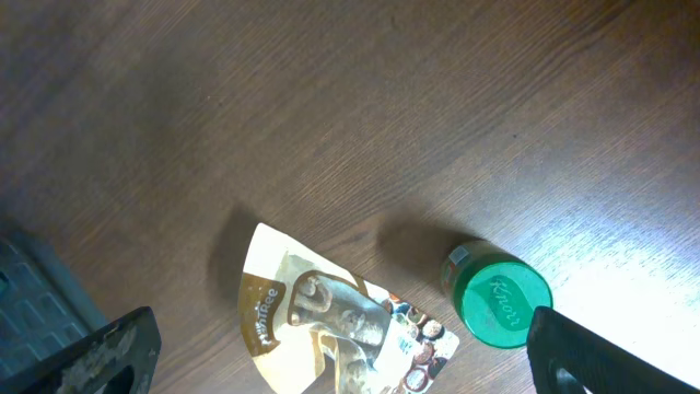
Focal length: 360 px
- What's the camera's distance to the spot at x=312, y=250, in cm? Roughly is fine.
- 35 centimeters
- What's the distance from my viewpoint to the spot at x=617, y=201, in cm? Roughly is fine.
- 32 centimeters
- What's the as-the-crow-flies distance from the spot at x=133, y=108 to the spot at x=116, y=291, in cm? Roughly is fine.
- 19 centimeters
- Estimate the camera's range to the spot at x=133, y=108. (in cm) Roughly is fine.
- 35 centimeters
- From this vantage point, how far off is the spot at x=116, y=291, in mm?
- 368 millimeters
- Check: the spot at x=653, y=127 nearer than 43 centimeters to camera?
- yes
